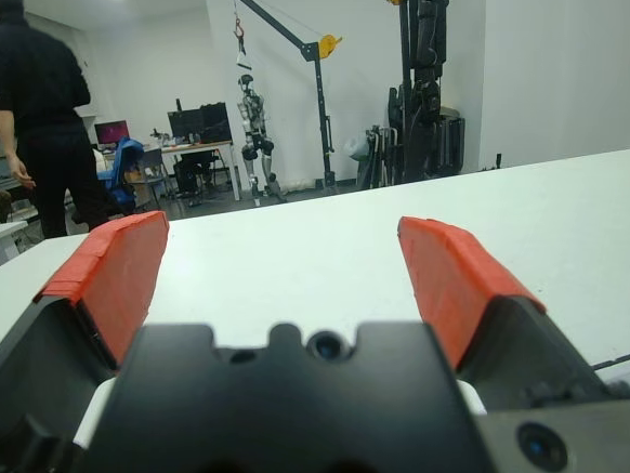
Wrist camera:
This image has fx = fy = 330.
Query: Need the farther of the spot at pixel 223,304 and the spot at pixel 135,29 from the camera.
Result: The spot at pixel 135,29.
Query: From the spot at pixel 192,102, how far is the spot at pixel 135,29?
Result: Around 102 centimeters.
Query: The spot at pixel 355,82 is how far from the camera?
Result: Around 336 centimeters.
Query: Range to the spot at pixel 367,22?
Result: Around 318 centimeters.
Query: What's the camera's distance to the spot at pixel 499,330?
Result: Around 8 centimeters.
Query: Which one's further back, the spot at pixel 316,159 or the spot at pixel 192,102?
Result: The spot at pixel 192,102.
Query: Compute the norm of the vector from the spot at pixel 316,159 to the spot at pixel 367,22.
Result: Around 131 centimeters.
